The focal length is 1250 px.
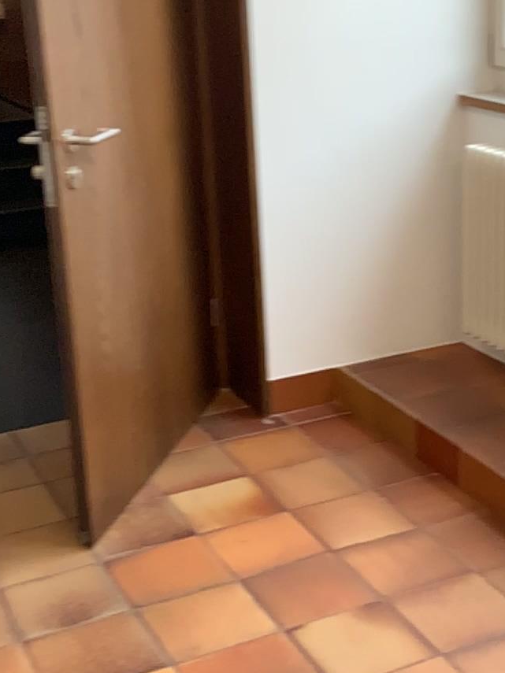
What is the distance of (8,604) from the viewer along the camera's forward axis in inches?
115

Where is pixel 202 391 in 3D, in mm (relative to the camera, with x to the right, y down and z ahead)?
(-153, 171, 3968)

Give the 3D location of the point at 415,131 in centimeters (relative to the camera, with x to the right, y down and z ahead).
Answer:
(51, -64, 385)

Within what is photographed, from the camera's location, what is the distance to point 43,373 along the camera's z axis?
4151 millimetres

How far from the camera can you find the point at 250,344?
3832mm

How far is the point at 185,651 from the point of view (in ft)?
8.82

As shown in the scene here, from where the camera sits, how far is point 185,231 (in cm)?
387

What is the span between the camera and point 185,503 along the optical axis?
336 centimetres

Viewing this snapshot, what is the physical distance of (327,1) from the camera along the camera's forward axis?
360 centimetres

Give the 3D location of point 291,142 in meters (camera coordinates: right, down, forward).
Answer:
(0.12, -0.57, 3.68)

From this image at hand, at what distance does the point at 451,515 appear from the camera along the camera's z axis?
323cm

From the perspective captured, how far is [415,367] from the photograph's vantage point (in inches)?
154
